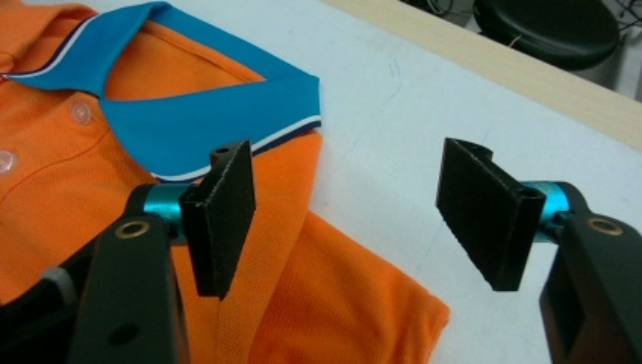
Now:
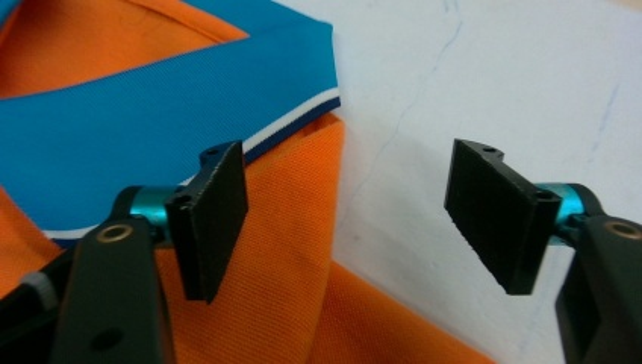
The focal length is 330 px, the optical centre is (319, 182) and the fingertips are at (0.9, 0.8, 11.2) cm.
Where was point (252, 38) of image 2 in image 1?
[267, 81]
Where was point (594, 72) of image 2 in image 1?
[477, 120]
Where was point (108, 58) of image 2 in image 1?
[169, 85]
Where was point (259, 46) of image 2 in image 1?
[271, 86]
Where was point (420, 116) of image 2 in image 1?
[370, 137]
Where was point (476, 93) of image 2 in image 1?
[406, 126]
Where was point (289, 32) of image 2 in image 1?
[292, 80]
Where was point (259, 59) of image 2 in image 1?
[272, 95]
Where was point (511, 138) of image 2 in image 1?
[424, 155]
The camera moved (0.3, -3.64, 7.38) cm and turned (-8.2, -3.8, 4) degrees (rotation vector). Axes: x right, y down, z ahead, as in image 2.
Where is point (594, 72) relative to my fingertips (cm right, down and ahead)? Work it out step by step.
In image 1: (477, 120)
Lens distortion: small
Without the rotation = (477, 120) rotated by (8.2, 3.8, -4) degrees = (505, 53)
Disparity in x = 505 - 594 = -89 px
Pixels from centre = 505 - 319 = 186 px
Depth = (focal length * move right - pixels from centre * move ahead) / disparity = (330 * 0.3 - 186 * 7.38) / (-89) = (99 - 1372.68) / (-89) = -1273.68 / (-89) = 14.3 cm
Right of the camera ~ 12.0 cm
Down from the camera ~ -4.9 cm
From the fingertips = (right, down, depth) - fingertips = (12.0, -4.9, 14.3) - (0.9, 0.8, 11.2) = (11.1, -5.7, 3.1) cm
Between the fingers? no
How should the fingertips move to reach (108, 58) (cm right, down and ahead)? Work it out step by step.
In image 1: (169, 85)
Lens distortion: small
Without the rotation = (169, 85) rotated by (8.2, 3.8, -4) degrees = (180, 45)
Disparity in x = 180 - 108 = 72 px
Pixels from centre = 180 - 319 = -139 px
Depth = (focal length * move right - pixels from centre * move ahead) / disparity = (330 * 0.3 - (-139) * 7.38) / 72 = (99 - (-1025.82)) / 72 = 1124.82 / 72 = 15.6 cm
Right of the camera ~ -10.1 cm
Down from the camera ~ -6.0 cm
From the fingertips = (right, down, depth) - fingertips = (-10.1, -6.0, 15.6) - (0.9, 0.8, 11.2) = (-11.0, -6.8, 4.4) cm
Between the fingers? no
